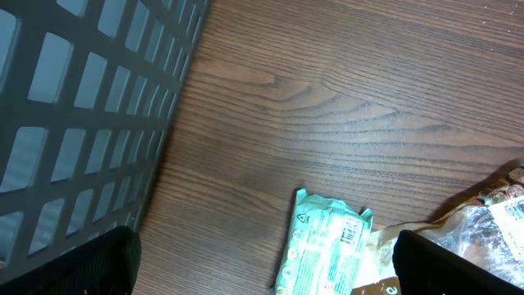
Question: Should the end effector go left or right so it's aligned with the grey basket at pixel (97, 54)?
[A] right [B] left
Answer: B

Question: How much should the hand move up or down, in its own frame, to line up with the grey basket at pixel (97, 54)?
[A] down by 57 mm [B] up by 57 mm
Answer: B

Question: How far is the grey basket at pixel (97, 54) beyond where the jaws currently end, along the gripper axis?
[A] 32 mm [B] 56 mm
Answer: B

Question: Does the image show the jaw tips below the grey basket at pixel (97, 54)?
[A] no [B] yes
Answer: B

